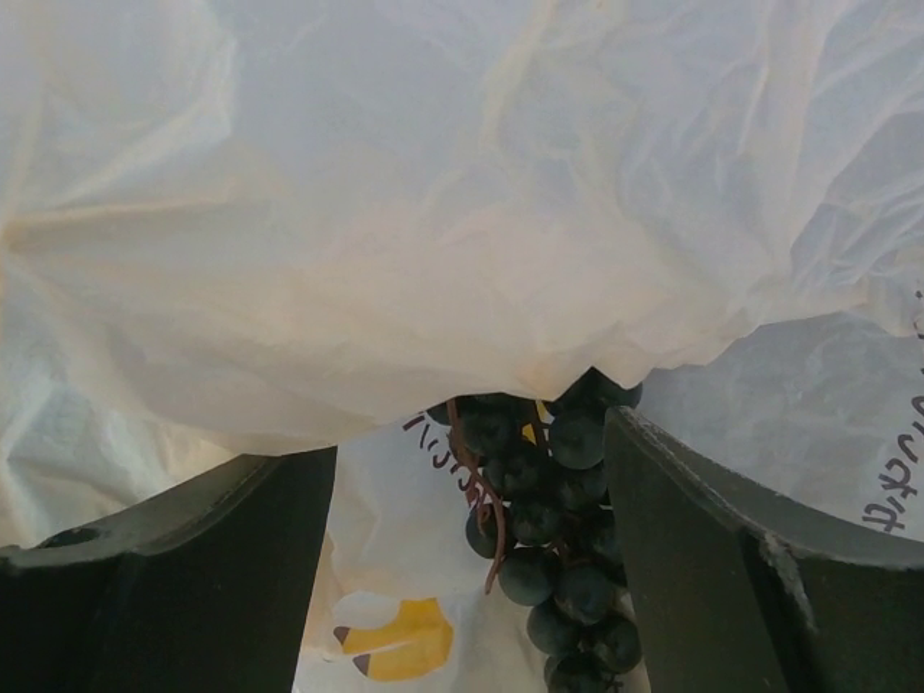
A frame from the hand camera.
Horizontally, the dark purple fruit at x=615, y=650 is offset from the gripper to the right.
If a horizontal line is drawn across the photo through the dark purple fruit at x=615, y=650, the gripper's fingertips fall above it.
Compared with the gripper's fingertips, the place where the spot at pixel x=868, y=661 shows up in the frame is lower.
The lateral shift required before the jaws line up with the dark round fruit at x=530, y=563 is 0.015 metres to the right.
